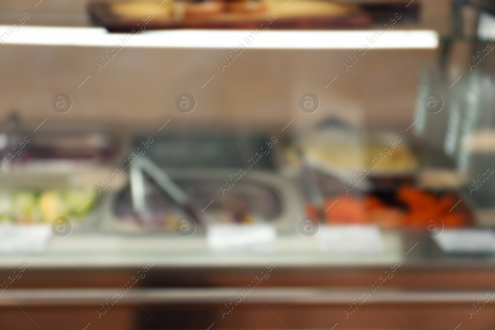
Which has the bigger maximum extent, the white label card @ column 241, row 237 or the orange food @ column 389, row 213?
orange food

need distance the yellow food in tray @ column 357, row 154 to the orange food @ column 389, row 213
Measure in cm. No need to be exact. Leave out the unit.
14

